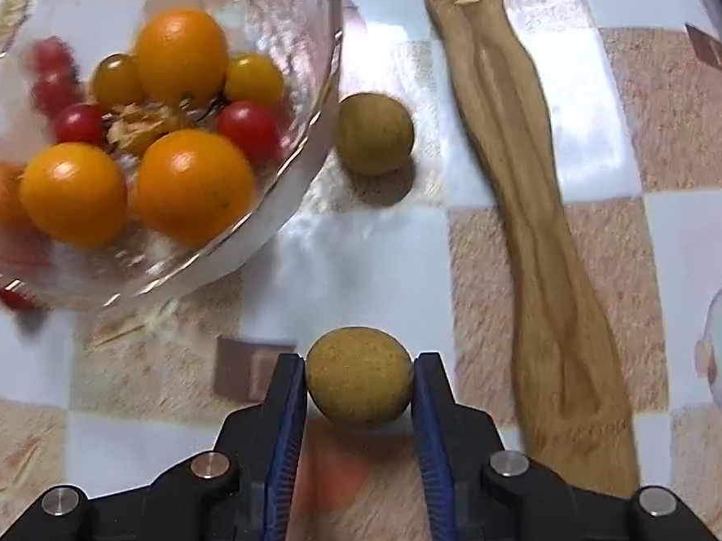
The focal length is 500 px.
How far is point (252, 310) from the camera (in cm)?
15.0
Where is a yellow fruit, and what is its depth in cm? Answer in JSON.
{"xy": [72, 186], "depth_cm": 13.2}
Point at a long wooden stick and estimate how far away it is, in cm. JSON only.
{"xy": [570, 388], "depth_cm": 12.3}
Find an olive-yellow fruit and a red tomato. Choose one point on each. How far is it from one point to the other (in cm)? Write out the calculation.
Olive-yellow fruit: at (357, 370), depth ≈ 10.9 cm
Red tomato: at (76, 123), depth ≈ 15.1 cm
Difference in the image plane ≈ 12.0 cm
Depth difference = 15.1 − 10.9 = 4.2 cm
Straight-line distance = √(difference in the image plane² + depth difference²) = √(12.0² + 4.2²) = 12.7 cm
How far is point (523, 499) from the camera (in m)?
0.066
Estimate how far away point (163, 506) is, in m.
0.063
